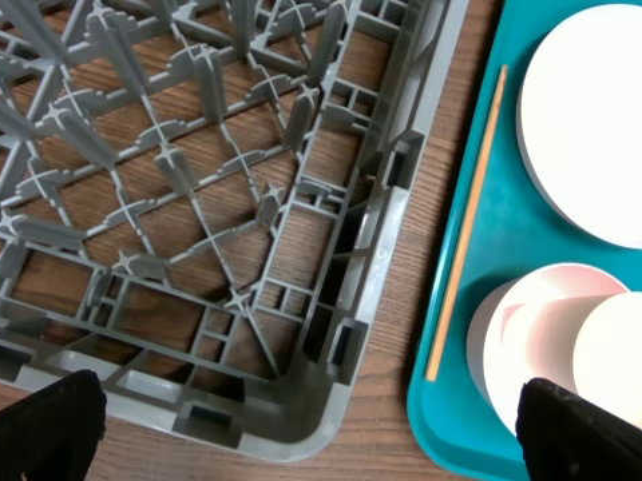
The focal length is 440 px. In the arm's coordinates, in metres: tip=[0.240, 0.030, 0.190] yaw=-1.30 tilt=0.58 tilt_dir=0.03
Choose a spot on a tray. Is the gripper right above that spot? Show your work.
Tray: pixel (523, 238)
Going straight down, the gripper lands at: (264, 323)
Error right in the image: about 0.189 m
Error up in the image: about 0.061 m
Image right, in the arm's axes = (cos(yaw), sin(yaw)) = (cos(-1.30), sin(-1.30)) = (0.267, -0.964)
Image up, in the arm's axes = (-sin(yaw), cos(yaw)) = (0.964, 0.267)
Move = error right * image right + error up * image up = 0.189 * (0.267, -0.964) + 0.061 * (0.964, 0.267) = (0.109, -0.166) m
Goal = tip + move = (0.240, 0.030) + (0.109, -0.166) = (0.349, -0.136) m
Distance to move = sqrt(0.109^2 + (-0.166)^2) = 0.199 m
Lined up (within 0.02 m)? 0.199 >= 0.02, so no
